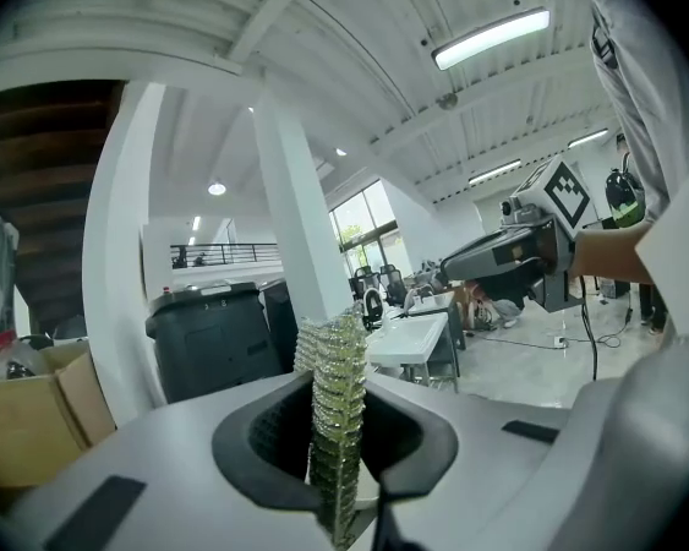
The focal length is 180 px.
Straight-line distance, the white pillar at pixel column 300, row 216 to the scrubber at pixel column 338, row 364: 838 millimeters.
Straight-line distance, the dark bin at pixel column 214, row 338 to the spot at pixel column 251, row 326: 192 millimeters.
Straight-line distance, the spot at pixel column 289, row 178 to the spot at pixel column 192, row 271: 5705 millimeters.
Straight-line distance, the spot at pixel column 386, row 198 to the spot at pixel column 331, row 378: 5490 millimeters.
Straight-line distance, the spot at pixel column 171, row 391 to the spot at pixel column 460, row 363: 2657 millimeters.
